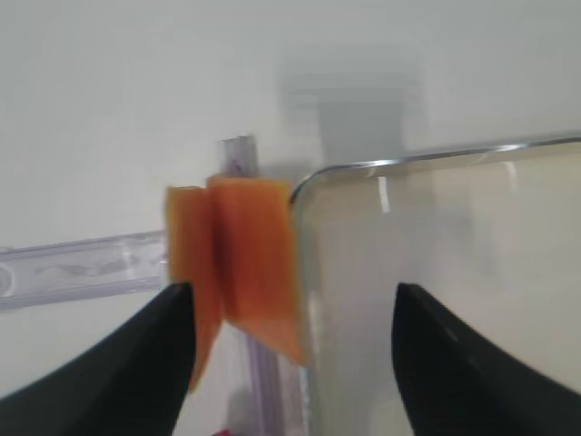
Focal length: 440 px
1. How much more forward travel do the fingers need to be level with the thin orange cheese slices seen at x=241, y=273?
About 8.9cm.
2. left or right of the jaws: the thin orange cheese slices seen at x=241, y=273
Left.
